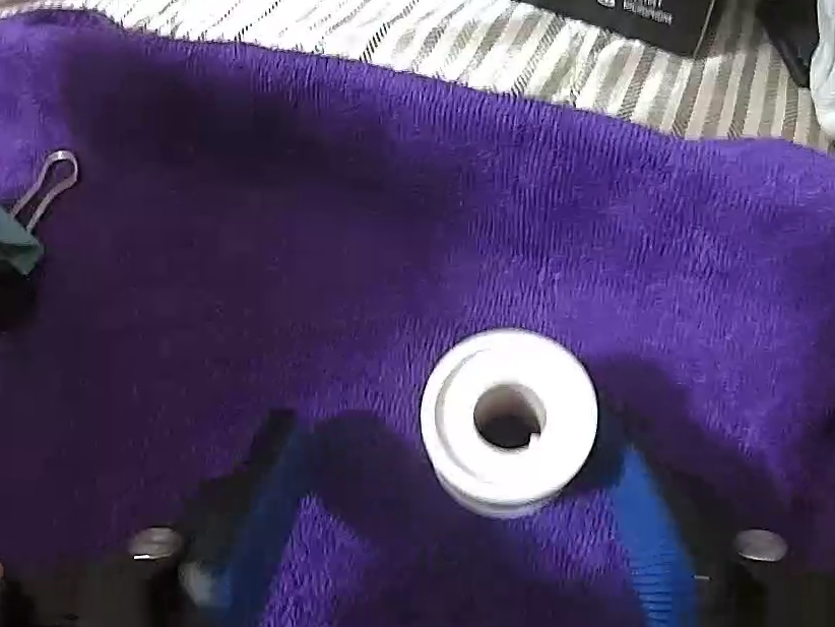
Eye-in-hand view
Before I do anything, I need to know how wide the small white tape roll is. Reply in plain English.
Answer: 1.1 inches, roughly.
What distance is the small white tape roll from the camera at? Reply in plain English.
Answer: 4.1 inches or so.
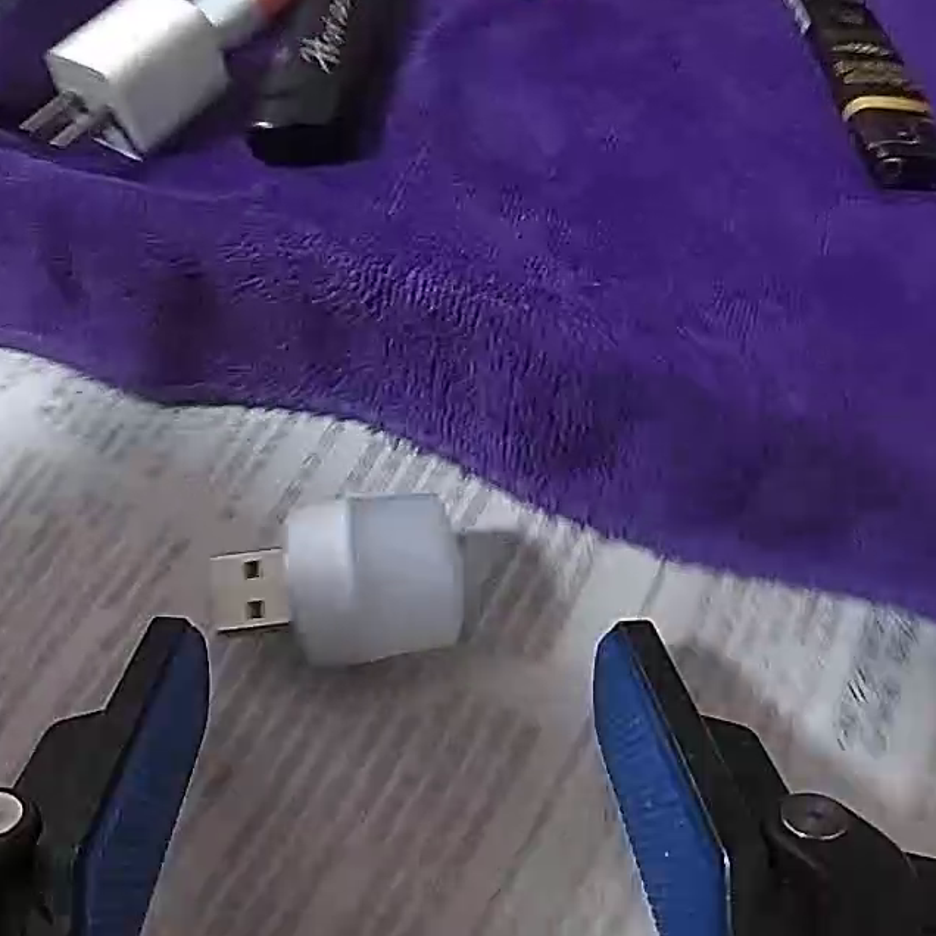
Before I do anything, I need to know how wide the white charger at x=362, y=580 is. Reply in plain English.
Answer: 0.9 inches, roughly.
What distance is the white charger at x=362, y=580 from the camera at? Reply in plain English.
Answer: 4.8 inches or so.
